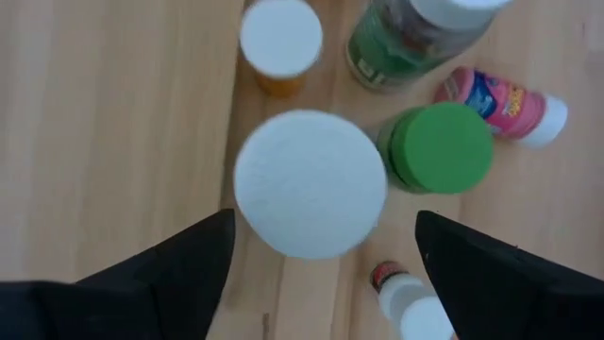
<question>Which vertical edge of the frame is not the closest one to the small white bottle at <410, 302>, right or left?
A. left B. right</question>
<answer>A. left</answer>
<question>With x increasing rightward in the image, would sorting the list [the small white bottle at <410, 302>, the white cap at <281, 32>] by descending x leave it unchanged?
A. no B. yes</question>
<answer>B. yes</answer>
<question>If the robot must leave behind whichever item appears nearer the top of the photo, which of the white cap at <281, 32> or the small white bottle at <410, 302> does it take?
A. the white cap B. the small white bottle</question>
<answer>B. the small white bottle</answer>
